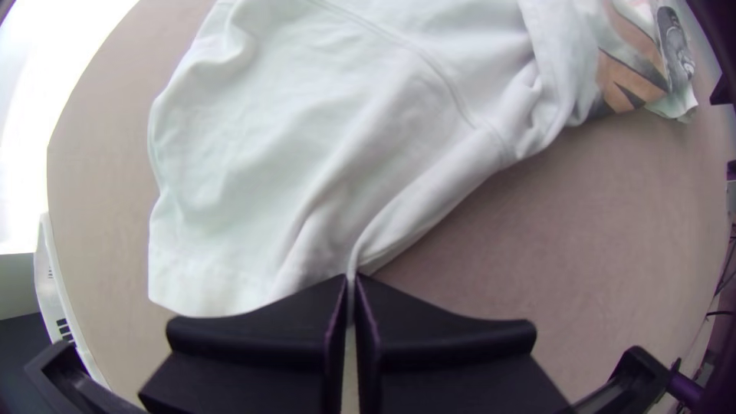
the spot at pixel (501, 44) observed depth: 94 millimetres
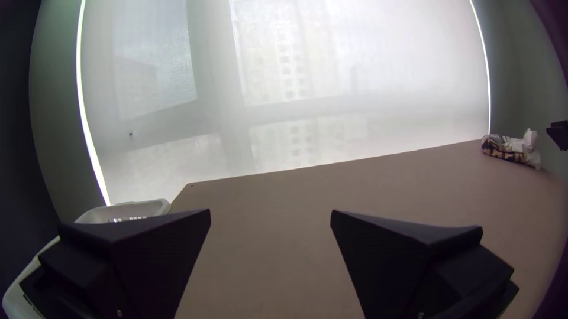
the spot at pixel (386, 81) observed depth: 539 millimetres
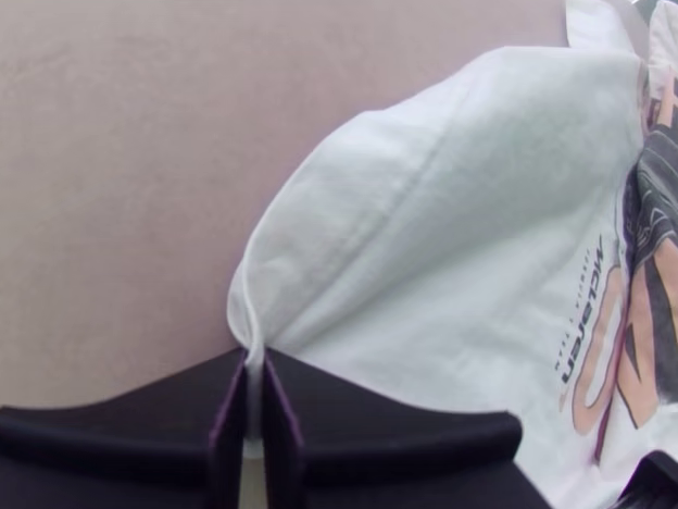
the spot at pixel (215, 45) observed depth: 119 millimetres
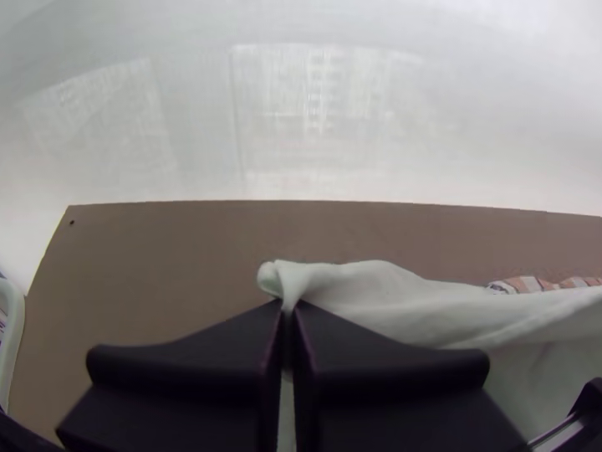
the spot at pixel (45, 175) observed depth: 301 millimetres
